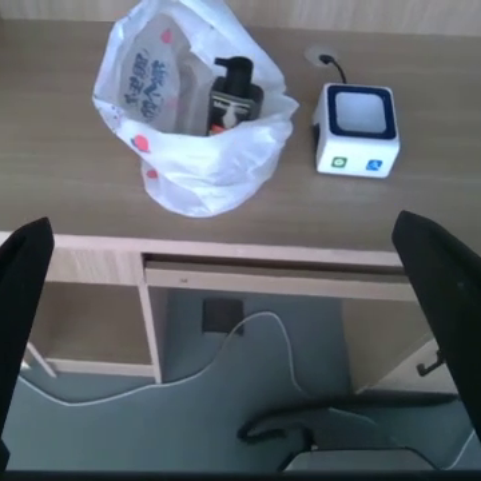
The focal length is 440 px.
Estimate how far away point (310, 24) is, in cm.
77.9
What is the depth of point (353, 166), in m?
0.580
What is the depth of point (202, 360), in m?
1.183
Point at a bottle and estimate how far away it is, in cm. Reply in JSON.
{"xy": [235, 94], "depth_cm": 52.9}
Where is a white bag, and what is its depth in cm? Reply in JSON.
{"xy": [205, 173], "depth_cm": 50.5}
